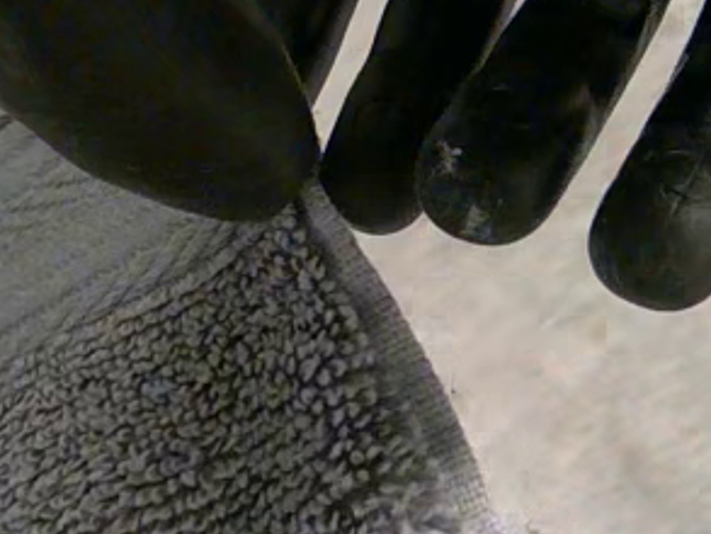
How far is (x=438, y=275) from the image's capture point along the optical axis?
27.78 inches

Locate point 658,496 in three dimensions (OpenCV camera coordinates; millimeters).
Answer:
(204, 154, 635)

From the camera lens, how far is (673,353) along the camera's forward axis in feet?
2.057

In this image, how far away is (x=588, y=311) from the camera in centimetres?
65.3

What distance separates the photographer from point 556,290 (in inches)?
26.10

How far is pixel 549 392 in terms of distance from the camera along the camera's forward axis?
26.32 inches

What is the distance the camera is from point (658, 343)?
2.070ft

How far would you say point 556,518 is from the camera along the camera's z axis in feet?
2.195

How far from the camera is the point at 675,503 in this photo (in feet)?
2.065

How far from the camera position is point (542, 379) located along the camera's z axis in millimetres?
670
